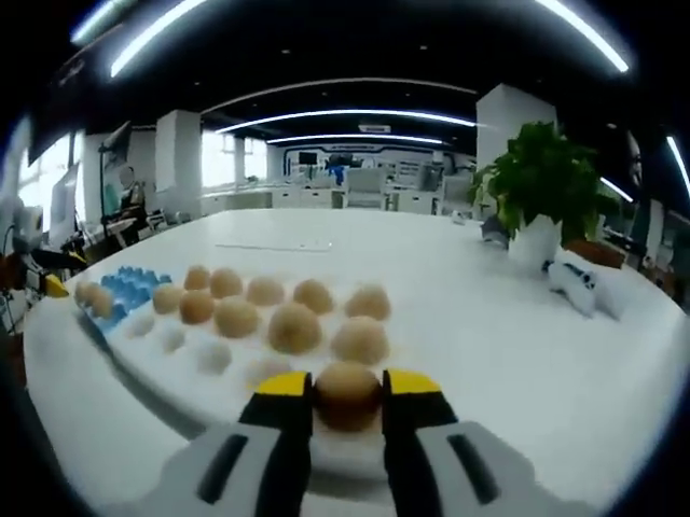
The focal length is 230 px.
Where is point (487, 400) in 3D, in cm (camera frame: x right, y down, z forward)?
(11.2, 10.7, 13.2)

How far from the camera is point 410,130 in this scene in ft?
17.445

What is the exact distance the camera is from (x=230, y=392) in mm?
116

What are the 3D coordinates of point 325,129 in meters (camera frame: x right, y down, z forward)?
(-0.634, -3.814, 5.452)

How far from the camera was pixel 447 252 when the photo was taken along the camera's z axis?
0.484 meters

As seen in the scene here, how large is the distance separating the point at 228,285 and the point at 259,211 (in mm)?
922

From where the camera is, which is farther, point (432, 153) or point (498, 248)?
point (432, 153)

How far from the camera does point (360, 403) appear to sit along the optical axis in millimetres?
98

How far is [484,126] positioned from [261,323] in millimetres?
4007

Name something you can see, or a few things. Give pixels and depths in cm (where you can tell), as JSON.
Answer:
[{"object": "white tray", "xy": [205, 401], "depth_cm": 10.6}, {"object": "blue egg tray", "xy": [127, 293]}]

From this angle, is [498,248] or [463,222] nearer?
[498,248]

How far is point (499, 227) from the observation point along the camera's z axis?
540 millimetres

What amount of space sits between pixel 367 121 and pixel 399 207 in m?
4.190

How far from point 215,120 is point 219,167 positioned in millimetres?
1316

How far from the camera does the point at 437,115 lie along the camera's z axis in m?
3.852

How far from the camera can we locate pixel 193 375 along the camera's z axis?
12.2cm

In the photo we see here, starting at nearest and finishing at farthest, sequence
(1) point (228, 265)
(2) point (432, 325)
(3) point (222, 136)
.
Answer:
1. (2) point (432, 325)
2. (1) point (228, 265)
3. (3) point (222, 136)

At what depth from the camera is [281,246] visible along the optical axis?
50.8cm
